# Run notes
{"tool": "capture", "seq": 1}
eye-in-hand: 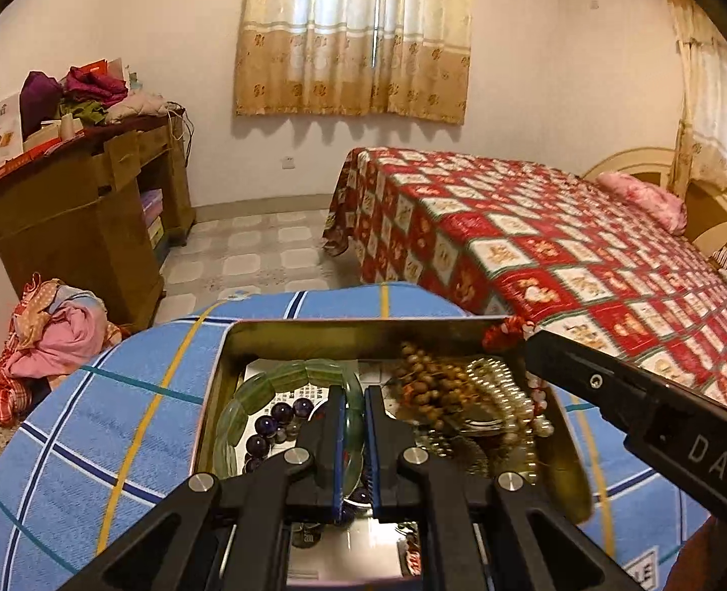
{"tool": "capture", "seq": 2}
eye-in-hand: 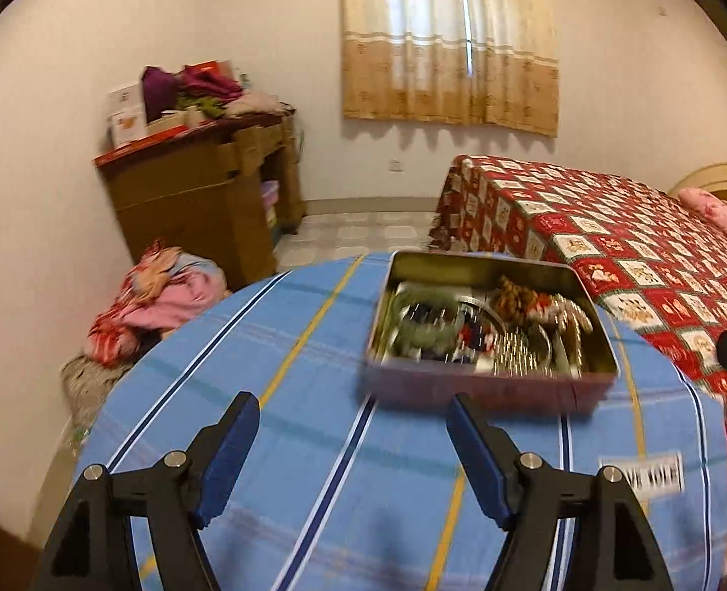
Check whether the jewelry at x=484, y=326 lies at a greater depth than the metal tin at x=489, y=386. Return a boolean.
True
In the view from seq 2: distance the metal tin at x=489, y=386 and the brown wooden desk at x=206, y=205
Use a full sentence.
Between the metal tin at x=489, y=386 and the brown wooden desk at x=206, y=205, the distance is 42.8 inches.
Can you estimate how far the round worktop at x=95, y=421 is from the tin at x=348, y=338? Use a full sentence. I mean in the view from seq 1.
As the crow flies, the tin at x=348, y=338 to the round worktop at x=95, y=421 is 7.9 inches.
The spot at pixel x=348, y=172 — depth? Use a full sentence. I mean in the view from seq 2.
The camera sees the spot at pixel x=348, y=172 at a depth of 81.1 inches.
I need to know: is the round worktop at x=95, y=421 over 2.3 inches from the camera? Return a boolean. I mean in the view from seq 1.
True
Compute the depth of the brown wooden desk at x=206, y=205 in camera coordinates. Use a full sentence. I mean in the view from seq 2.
The range from the camera to the brown wooden desk at x=206, y=205 is 38.5 inches.
